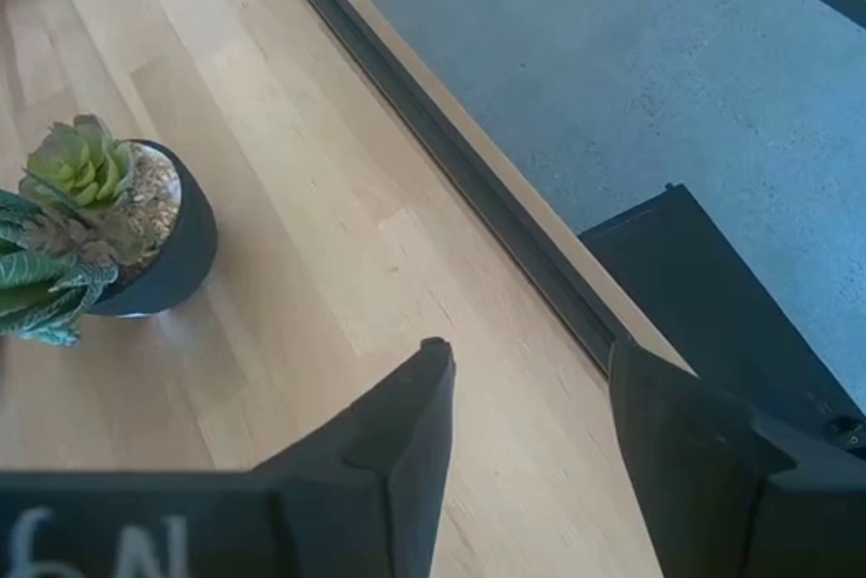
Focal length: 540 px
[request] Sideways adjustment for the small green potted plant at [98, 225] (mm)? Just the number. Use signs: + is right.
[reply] -192
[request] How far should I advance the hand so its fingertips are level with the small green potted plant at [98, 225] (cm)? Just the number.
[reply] 15.4
